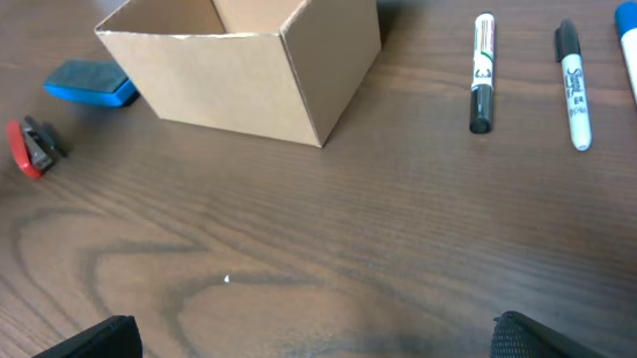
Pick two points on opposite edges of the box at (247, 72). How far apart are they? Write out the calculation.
Actual size: about 21.0 cm
Edge pixels: (126, 72), (365, 72)
Size in pixels = 365 - 126 = 239 px
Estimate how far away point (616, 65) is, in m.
0.269
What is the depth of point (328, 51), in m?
0.276
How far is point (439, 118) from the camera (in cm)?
28.4
